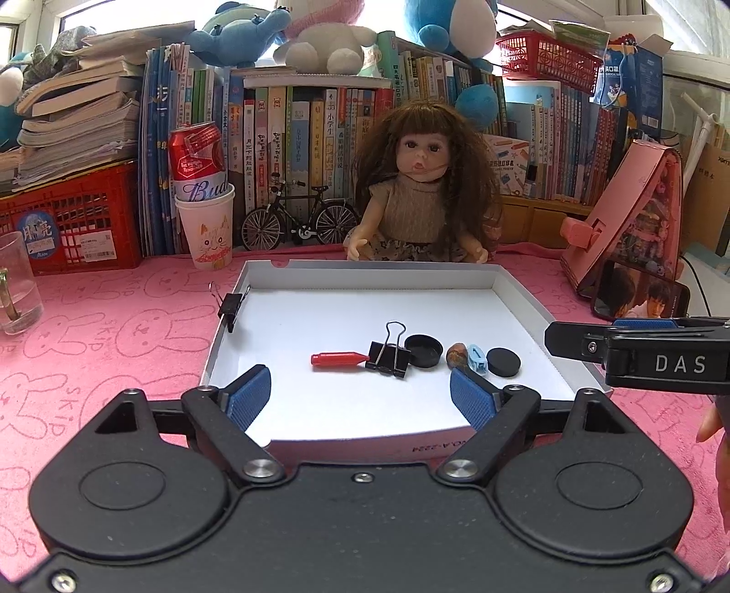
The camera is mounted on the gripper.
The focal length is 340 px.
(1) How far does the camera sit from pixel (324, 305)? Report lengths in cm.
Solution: 34.5 centimetres
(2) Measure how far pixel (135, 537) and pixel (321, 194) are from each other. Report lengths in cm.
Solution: 47.8 centimetres
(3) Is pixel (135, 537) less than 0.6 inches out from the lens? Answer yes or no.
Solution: No
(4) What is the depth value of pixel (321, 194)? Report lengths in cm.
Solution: 47.8 centimetres
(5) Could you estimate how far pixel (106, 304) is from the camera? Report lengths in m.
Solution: 0.311 metres
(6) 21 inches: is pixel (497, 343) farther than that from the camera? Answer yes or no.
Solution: No
